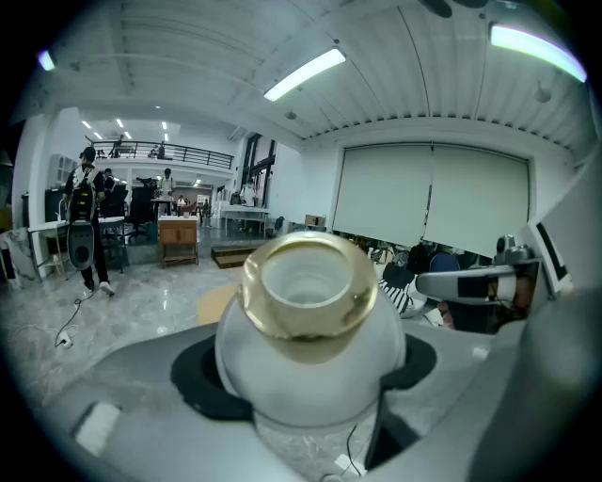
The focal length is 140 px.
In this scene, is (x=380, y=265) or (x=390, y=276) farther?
(x=380, y=265)

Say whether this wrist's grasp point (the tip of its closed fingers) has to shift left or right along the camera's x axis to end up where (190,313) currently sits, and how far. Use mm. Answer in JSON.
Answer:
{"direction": "left", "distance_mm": 1032}

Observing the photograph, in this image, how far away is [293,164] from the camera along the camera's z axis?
3.352 m

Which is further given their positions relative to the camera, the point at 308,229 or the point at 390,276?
the point at 308,229

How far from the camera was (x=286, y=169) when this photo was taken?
11.661 feet

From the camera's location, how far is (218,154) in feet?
19.677

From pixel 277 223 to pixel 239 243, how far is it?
3.551 feet

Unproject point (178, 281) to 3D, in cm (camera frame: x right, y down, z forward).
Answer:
(-160.6, 47.7, 143.6)

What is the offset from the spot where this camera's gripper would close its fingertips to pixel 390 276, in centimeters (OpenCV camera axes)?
(120.6, 40.3, 167.8)

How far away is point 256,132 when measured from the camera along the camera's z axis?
7.605ft

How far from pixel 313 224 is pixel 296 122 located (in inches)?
82.65

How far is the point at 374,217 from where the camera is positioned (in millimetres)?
2314

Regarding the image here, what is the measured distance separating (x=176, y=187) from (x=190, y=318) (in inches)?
366.61

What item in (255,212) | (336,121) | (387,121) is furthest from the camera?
(255,212)

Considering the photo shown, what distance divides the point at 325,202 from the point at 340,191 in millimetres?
367

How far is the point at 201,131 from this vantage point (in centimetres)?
500.4

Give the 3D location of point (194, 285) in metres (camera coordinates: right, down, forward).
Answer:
(-1.330, 0.509, 1.437)

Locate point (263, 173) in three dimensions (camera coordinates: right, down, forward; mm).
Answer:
(-1495, -2610, 4872)

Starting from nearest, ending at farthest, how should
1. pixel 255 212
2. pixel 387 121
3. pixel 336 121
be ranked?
pixel 387 121 < pixel 336 121 < pixel 255 212

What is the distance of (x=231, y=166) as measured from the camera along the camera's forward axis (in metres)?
6.494

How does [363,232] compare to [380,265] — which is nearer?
[380,265]

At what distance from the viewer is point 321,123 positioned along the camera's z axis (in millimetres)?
2238

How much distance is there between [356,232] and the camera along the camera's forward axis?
2.561 m

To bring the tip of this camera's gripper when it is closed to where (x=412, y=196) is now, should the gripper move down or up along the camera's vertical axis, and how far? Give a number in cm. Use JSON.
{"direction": "up", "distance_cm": 80.0}

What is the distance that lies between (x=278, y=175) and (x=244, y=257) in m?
2.612

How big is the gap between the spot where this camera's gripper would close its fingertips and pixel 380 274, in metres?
2.119

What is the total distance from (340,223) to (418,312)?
78.37 inches
